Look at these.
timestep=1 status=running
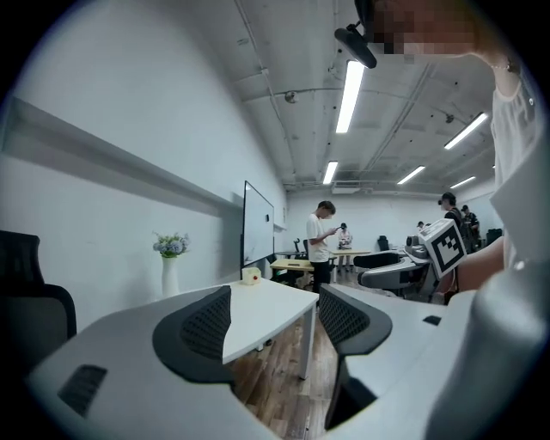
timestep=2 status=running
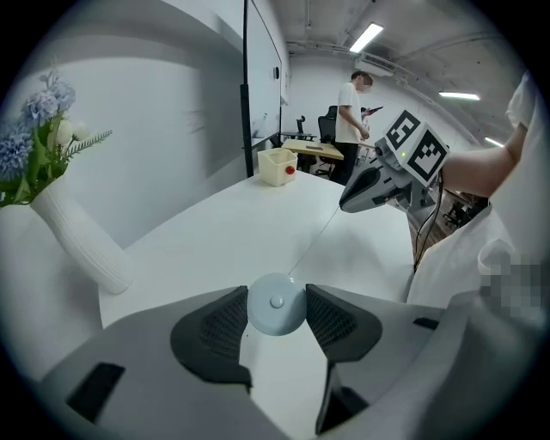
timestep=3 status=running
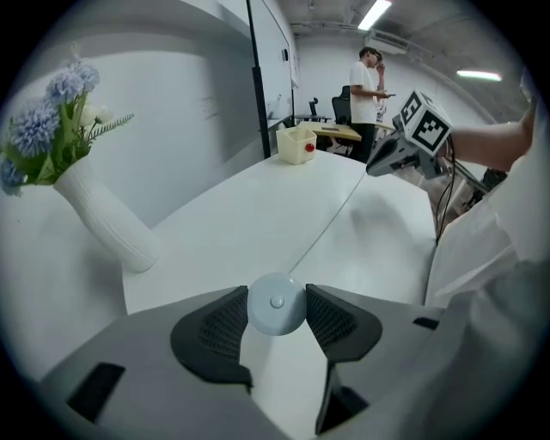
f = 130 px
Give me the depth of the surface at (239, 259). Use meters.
0.22

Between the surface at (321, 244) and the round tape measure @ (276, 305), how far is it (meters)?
0.17

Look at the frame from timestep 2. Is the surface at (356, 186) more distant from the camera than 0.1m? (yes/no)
yes

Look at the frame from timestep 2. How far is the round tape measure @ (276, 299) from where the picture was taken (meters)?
0.10

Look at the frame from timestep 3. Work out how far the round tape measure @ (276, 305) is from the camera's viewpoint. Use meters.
0.09

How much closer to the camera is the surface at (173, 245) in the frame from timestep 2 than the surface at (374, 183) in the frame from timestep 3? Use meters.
0.09

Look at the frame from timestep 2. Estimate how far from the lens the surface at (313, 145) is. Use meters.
1.37

